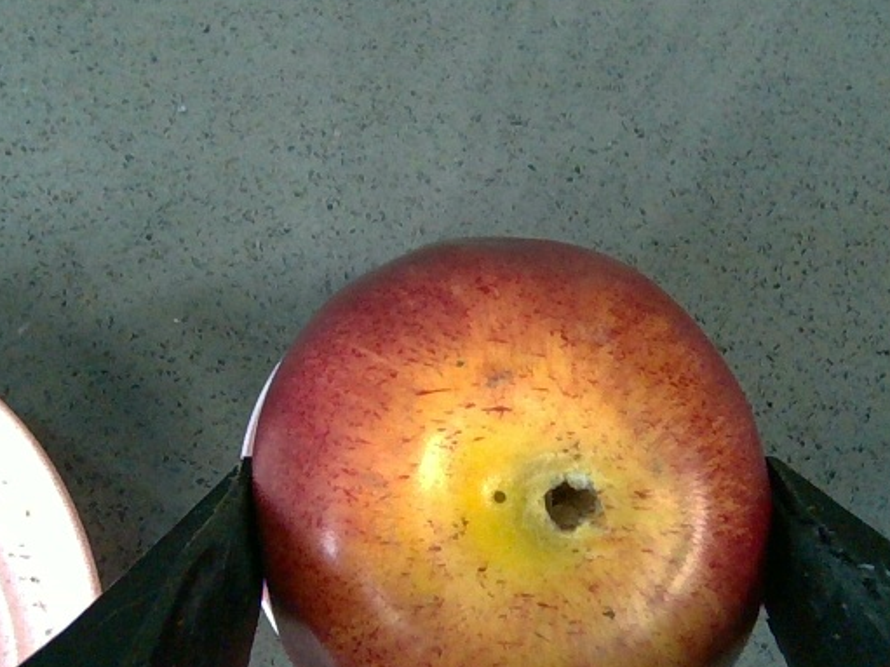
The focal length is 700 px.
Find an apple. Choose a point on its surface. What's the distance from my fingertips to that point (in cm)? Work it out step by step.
Where the fingertips would meet: pixel (498, 485), depth ≈ 10.2 cm
Apple: pixel (511, 476), depth ≈ 8.0 cm
Forward = object depth - fingertip depth = 8.0 - 10.2 = -2.2 cm
Right of the fingertips ≈ 0.0 cm
Down from the fingertips ≈ -0.6 cm
Straight-line distance = √(forward² + right² + down²) = √((-2.2)² + 0.0² + (-0.6)²) = 2.3 cm
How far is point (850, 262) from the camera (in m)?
0.265
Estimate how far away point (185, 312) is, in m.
0.229
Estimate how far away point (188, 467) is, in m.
0.206
